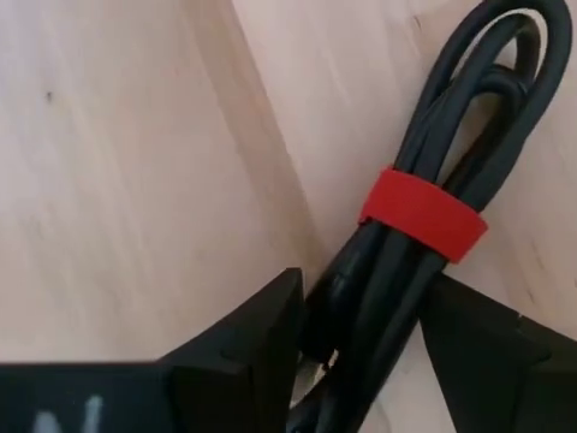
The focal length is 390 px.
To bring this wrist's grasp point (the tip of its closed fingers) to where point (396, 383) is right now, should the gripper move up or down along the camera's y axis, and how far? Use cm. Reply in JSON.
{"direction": "down", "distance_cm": 3.0}

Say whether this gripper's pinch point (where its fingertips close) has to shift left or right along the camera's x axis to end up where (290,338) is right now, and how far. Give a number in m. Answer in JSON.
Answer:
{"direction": "left", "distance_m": 0.021}

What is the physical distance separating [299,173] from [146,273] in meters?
0.055

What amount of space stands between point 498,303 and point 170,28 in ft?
0.379

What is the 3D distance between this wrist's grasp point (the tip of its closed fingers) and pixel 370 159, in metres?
0.037

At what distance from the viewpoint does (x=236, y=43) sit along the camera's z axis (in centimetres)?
11.6

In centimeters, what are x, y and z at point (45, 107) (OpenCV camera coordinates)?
(-7.2, -3.3, 12.4)

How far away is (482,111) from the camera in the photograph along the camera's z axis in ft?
0.345

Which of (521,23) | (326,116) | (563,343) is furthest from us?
(326,116)

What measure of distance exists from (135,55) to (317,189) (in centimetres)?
6.7

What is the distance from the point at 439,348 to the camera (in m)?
0.087

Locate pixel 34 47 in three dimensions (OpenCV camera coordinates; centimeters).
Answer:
(-7.5, -5.0, 12.4)

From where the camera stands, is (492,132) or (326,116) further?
(326,116)

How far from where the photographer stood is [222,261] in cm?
11.8

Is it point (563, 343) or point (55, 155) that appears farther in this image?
point (55, 155)

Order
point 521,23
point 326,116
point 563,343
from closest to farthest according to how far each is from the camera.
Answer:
point 563,343 < point 521,23 < point 326,116

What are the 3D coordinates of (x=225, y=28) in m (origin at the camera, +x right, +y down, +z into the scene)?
(-0.018, -0.055, 0.117)

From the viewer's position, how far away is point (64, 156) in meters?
0.123

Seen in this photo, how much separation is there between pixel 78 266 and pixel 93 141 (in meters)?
0.038

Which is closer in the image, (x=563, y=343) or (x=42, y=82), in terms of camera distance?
(x=563, y=343)

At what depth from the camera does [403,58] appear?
0.111 meters

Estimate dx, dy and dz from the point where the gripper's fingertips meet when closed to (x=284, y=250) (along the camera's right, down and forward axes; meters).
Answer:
(-0.022, -0.010, 0.008)

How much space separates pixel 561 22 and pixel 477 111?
0.028m

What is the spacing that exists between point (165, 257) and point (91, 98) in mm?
52

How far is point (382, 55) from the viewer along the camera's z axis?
0.111 metres

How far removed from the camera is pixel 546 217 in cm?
10.6

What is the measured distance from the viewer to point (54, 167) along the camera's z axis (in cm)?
12.4
